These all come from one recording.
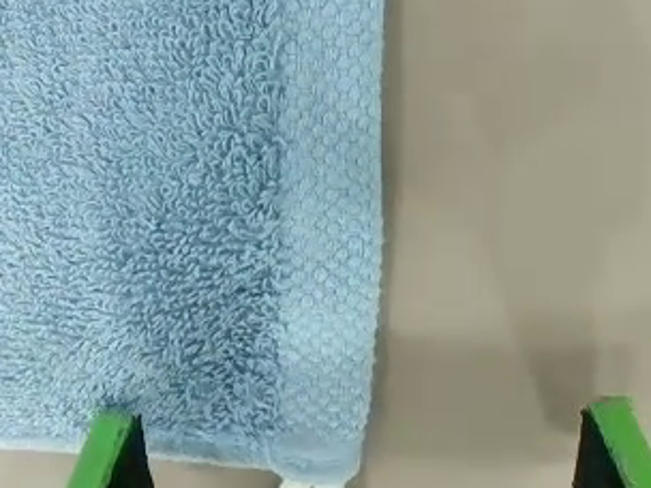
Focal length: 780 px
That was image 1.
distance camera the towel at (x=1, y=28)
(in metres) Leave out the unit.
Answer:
0.127
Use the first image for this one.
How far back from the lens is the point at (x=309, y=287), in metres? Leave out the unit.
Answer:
0.142
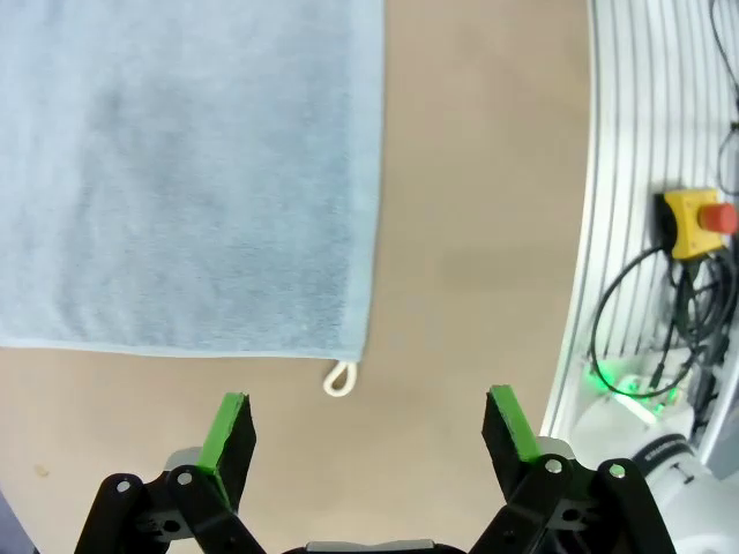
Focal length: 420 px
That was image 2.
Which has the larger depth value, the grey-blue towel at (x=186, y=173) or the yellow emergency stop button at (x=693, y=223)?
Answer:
yellow emergency stop button
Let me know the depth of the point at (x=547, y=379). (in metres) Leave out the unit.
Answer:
0.321
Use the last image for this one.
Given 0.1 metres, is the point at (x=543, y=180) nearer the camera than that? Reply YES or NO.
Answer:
NO
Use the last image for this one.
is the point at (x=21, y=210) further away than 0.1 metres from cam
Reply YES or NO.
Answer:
YES
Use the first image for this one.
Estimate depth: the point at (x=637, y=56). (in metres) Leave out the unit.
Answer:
0.122
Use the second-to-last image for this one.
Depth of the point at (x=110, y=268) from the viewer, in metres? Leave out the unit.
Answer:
0.144
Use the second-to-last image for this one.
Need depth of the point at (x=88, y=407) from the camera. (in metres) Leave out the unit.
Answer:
0.156
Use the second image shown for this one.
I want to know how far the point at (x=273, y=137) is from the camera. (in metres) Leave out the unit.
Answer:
0.249
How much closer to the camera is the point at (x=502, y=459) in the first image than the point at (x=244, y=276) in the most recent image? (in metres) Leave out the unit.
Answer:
0.118
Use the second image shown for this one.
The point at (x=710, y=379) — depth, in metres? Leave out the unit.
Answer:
0.518
